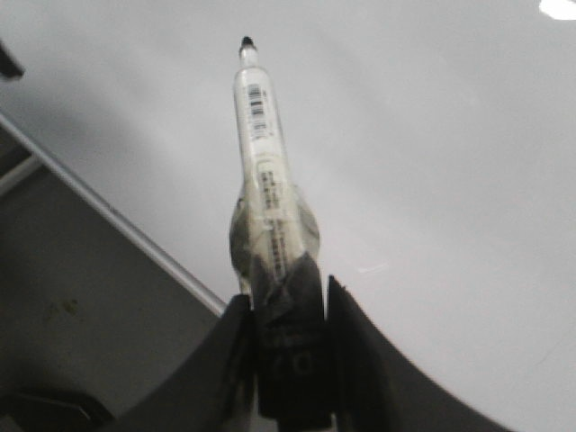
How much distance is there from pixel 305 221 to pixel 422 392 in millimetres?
56

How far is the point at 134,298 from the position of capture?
1066mm

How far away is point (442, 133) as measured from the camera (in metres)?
0.269

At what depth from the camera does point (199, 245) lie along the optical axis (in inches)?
15.77

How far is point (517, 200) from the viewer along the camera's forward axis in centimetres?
25.9

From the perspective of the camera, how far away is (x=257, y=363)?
0.264ft

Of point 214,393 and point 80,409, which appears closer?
point 214,393

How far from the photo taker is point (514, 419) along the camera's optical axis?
299 mm

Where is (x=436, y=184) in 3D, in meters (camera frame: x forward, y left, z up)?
(0.279, -0.095, 0.013)

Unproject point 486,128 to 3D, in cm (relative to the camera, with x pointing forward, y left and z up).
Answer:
(25.6, -11.5, 4.4)

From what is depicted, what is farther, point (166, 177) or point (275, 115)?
point (166, 177)

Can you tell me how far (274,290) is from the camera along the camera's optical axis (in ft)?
0.334

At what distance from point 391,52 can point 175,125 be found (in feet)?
0.618

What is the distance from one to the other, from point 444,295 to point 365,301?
0.058 metres

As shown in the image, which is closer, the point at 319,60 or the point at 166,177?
the point at 319,60

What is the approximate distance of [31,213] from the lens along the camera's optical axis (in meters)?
1.150

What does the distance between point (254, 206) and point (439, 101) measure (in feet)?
0.626
